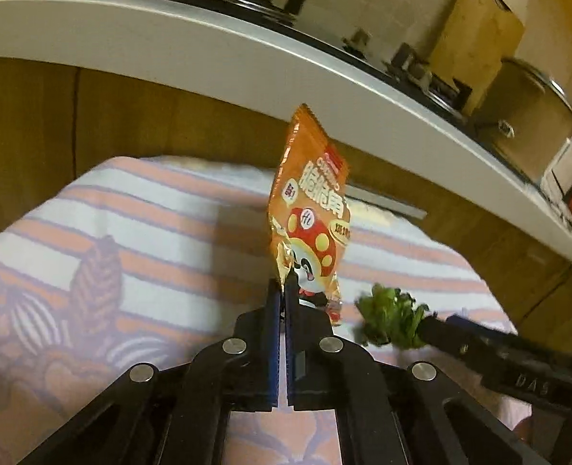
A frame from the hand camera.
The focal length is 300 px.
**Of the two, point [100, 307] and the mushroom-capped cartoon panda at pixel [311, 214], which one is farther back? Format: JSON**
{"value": "mushroom-capped cartoon panda at pixel [311, 214]"}

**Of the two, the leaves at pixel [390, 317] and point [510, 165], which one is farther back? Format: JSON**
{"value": "point [510, 165]"}

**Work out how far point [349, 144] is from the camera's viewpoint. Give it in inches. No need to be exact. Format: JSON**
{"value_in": 9}

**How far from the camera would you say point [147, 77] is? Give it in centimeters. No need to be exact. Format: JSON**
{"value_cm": 17}

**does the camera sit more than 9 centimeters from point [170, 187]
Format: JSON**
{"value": true}

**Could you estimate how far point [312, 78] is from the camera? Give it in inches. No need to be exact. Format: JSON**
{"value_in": 7}

